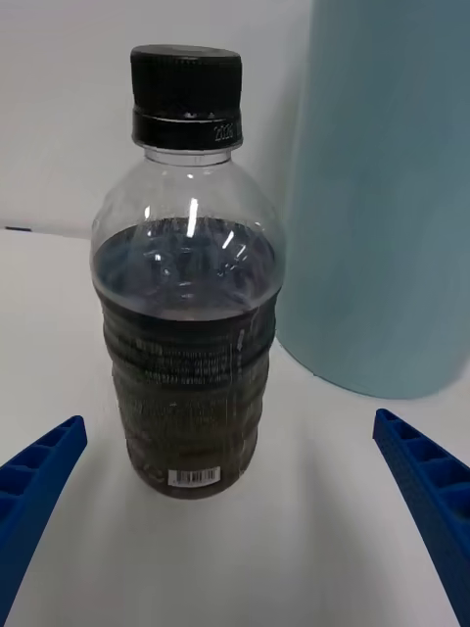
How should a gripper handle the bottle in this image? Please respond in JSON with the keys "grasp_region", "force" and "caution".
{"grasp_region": "the sides of the body, with one finger on each side", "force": "moderate, enough to hold it without crushing the plastic", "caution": "keep it upright and avoid striking the pale blue object beside it"}
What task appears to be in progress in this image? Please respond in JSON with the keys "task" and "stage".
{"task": "apparently approaching the bottle to grasp it", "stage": "the gripper is open and has not yet closed on the bottle"}
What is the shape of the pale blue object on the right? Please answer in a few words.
Roughly cylindrical.
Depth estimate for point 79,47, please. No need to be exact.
294 mm
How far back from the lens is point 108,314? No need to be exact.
131 mm
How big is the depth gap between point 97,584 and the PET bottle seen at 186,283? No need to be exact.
42 mm
